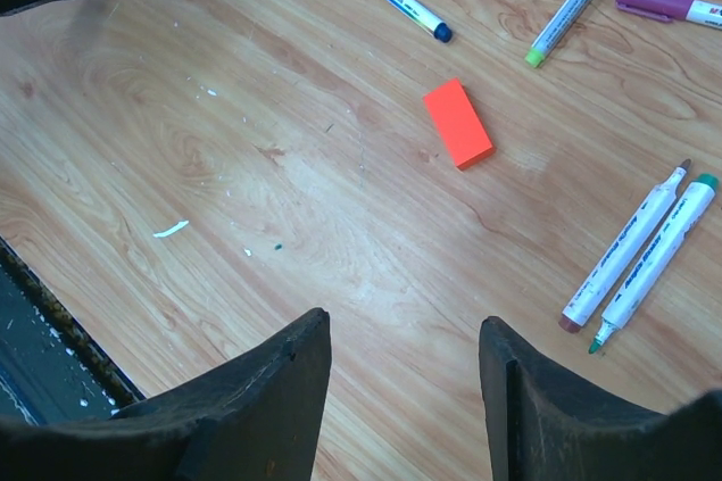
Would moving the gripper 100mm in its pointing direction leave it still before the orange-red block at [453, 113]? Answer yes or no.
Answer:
Yes.
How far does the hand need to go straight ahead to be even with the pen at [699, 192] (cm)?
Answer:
10.7
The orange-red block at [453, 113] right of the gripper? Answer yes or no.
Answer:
Yes.
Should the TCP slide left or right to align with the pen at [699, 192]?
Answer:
right
